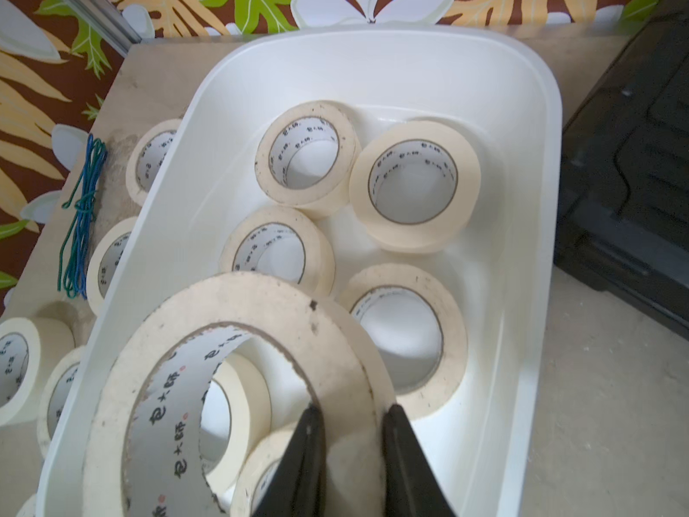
The distance from the camera to the surface at (374, 116) exceeds that to the surface at (596, 247) by 13 centimetres.
The depth of the surface at (77, 434) is 25 centimetres.
A string stretched from the surface at (88, 227) to the surface at (596, 247) would measure 58 centimetres.
Between the surface at (88, 227) and the surface at (350, 412), the one that comes first in depth is the surface at (350, 412).
In terms of distance to the camera, between the surface at (512, 467) and the surface at (103, 474) the larger belongs to the surface at (512, 467).
The actual distance between the surface at (374, 116) and the surface at (77, 434) is close to 39 centimetres.
